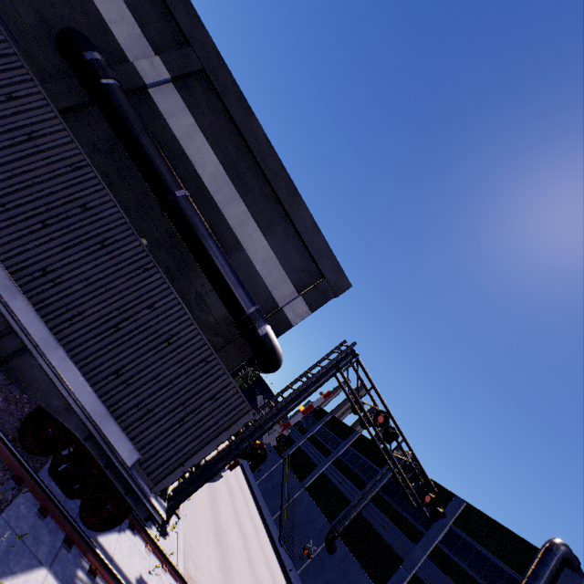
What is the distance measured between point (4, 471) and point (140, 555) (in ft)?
14.0

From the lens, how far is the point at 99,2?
36.0 feet

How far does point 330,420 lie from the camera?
46.7m

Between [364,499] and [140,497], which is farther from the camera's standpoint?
[364,499]

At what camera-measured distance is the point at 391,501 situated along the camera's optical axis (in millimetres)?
29031

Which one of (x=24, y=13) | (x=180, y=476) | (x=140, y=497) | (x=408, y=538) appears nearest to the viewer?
(x=140, y=497)

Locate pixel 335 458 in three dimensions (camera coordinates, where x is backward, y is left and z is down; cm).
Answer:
(-3853, -572, 2197)

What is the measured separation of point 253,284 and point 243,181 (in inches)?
174

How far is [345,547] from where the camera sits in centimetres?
2747

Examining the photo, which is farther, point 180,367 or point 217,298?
point 217,298

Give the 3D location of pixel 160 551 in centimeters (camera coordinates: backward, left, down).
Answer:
(-805, 363, 715)

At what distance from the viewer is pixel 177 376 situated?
260 inches

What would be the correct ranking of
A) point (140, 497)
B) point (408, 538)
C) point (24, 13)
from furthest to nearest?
point (408, 538), point (24, 13), point (140, 497)

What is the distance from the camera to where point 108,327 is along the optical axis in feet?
20.4

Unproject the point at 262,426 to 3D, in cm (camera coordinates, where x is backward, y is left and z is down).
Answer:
(-1059, 108, 488)

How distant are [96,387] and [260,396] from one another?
21.1 ft

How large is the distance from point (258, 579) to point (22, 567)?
54.9 feet

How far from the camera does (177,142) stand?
1159cm

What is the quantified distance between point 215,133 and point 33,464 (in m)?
12.1

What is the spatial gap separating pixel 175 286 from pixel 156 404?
18.5 feet

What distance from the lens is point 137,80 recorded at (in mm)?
11039

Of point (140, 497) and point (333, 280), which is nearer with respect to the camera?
point (140, 497)

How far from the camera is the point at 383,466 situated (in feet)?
109
